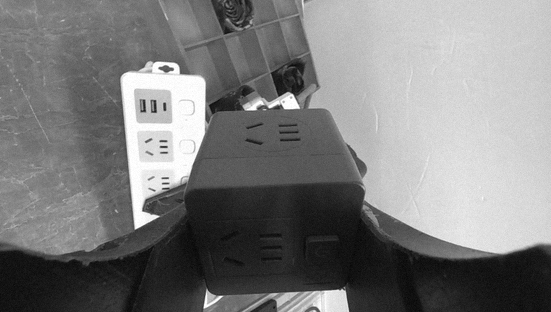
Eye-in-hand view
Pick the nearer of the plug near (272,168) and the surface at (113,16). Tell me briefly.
The plug near (272,168), it seems.

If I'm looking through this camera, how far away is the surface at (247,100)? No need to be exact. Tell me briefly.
Close to 316 mm.

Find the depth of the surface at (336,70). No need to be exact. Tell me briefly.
714 mm.

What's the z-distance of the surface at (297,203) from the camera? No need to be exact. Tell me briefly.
About 92 mm from the camera.

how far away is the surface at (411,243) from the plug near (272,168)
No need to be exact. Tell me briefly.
Around 47 mm, point to point.

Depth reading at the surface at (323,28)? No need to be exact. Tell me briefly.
Close to 731 mm.

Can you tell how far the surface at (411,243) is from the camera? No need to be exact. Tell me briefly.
That's 75 mm.

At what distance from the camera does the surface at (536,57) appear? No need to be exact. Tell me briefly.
Close to 486 mm.

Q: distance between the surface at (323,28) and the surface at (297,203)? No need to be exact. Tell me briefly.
approx 737 mm

